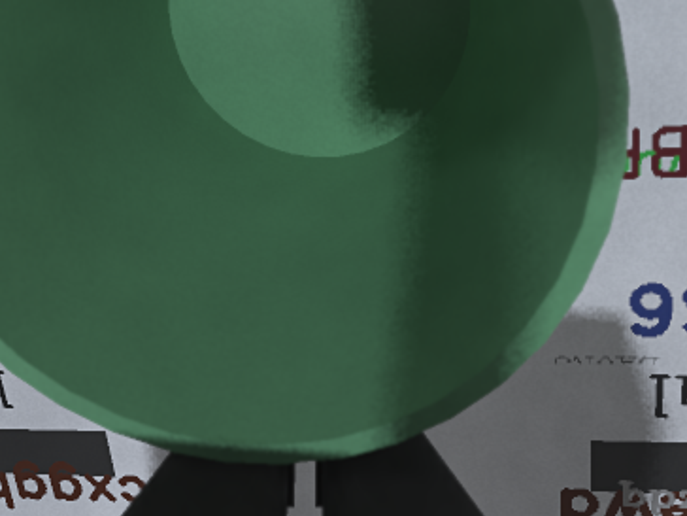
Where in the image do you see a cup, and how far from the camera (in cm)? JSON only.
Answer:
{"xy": [238, 84], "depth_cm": 17.5}

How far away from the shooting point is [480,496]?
217 mm

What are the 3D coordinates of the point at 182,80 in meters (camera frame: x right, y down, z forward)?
(-0.032, -0.035, 0.173)

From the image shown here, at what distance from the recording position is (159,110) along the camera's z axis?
0.17m

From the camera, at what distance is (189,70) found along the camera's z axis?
0.575 ft

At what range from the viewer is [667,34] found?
165 mm

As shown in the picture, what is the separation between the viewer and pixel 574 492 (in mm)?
213

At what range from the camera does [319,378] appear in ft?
0.42

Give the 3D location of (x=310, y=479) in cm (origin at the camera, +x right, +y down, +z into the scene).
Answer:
(-0.8, 5.3, 22.2)

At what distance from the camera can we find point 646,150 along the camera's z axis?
0.574 feet

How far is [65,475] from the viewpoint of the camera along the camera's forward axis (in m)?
0.23
